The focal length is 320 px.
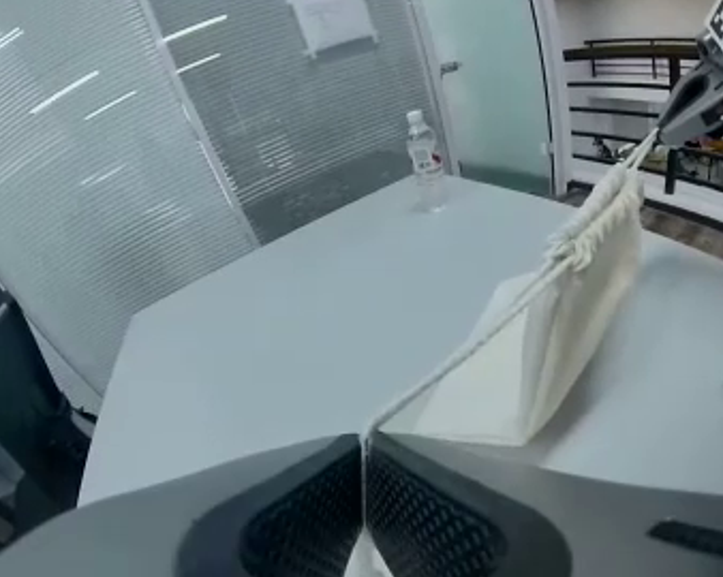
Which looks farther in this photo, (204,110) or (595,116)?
(595,116)

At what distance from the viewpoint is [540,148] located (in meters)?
1.942

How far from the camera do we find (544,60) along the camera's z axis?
1.552m

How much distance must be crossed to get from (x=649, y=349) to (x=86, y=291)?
5.554ft

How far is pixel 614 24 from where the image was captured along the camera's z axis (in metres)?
2.823

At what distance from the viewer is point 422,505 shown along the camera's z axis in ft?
0.238

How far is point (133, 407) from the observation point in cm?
48.4

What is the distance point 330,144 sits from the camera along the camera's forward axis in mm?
1323

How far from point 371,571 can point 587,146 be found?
2590 mm

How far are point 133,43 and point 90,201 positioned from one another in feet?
2.019

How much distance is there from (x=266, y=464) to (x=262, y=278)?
66.9 cm

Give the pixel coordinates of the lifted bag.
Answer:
[567, 319]

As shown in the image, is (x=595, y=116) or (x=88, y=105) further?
(x=595, y=116)

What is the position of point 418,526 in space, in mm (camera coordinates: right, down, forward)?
(15, 63, 74)

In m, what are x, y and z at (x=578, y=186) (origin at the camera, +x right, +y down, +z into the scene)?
(1.537, -0.713, 1.965)

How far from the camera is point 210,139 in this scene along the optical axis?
1.115m

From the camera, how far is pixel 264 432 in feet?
1.209

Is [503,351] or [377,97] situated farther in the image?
[377,97]
